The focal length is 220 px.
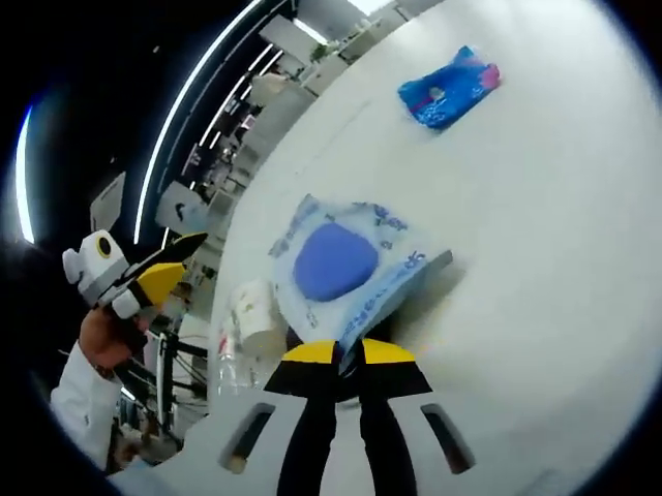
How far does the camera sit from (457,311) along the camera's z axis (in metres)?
0.117

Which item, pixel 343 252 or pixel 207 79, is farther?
pixel 207 79

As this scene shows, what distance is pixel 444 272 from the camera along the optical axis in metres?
0.136

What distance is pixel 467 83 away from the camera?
173mm

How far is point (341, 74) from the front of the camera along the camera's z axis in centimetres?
74.8

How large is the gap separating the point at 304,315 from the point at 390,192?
14.1cm

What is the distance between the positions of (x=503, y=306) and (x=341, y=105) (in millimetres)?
552

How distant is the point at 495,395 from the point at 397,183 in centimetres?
19.7

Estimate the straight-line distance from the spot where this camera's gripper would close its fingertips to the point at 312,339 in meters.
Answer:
0.041

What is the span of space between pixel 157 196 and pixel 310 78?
15.429 feet

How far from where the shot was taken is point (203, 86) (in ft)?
10.256

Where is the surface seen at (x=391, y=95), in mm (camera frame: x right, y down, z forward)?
(83, -252, 312)

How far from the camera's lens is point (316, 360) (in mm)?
81

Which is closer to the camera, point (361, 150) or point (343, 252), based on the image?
point (343, 252)

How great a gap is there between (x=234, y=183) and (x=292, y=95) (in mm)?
2811

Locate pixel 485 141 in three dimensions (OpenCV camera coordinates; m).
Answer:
(0.123, -0.086, 0.145)

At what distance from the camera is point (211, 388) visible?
38.0cm

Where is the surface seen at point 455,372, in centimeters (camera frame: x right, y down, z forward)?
(6.6, 7.7, 9.9)

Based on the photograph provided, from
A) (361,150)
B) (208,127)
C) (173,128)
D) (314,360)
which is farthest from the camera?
(208,127)

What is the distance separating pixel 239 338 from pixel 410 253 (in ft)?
0.656

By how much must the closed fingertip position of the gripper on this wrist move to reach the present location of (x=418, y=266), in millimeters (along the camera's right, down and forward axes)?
(35, -40, 1)

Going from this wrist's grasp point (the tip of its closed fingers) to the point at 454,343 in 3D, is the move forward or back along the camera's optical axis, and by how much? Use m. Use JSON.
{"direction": "back", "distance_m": 0.019}

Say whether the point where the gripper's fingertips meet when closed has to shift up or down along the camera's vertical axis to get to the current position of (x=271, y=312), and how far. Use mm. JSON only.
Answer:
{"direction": "down", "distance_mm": 25}

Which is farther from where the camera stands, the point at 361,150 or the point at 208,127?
the point at 208,127

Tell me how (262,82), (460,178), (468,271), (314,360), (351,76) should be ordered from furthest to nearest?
(262,82) > (351,76) > (460,178) > (468,271) > (314,360)

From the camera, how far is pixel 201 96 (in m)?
3.323

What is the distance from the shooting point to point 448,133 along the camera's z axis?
0.597 ft
